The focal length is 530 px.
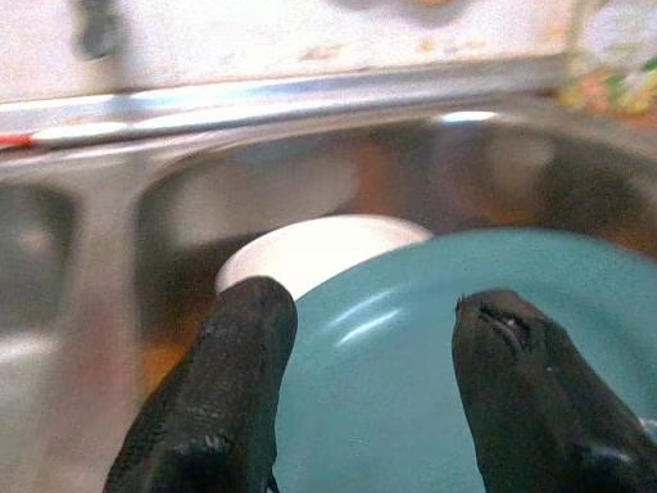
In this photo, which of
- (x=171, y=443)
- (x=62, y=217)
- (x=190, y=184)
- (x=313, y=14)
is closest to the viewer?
(x=171, y=443)

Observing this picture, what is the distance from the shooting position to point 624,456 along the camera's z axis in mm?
58

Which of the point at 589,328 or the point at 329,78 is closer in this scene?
the point at 589,328

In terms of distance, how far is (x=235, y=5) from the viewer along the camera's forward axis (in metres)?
0.448

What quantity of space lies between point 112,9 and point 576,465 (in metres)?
0.465

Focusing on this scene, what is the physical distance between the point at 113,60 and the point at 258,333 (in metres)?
0.429

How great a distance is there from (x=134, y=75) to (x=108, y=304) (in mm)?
283

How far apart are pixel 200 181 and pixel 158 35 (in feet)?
0.471

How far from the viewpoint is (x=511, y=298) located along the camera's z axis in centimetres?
8.9

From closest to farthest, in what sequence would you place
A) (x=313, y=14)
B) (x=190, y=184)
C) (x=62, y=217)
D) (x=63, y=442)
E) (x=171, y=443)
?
1. (x=171, y=443)
2. (x=63, y=442)
3. (x=62, y=217)
4. (x=190, y=184)
5. (x=313, y=14)

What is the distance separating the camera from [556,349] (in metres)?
0.073

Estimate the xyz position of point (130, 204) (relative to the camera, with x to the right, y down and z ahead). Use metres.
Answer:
(-0.124, -0.026, 0.326)

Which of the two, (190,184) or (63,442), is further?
(190,184)

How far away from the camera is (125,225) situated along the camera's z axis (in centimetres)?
30.0

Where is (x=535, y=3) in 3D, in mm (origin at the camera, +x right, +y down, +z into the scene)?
(208, -244, 528)

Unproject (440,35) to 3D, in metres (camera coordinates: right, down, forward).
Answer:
(0.109, -0.204, 0.511)

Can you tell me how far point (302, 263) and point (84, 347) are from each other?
228 millimetres

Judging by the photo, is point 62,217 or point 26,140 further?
point 26,140

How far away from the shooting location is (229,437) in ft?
0.194

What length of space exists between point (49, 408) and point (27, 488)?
0.108 ft

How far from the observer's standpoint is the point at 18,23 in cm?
40.4

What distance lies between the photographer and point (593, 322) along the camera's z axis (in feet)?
0.751

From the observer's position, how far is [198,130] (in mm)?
432
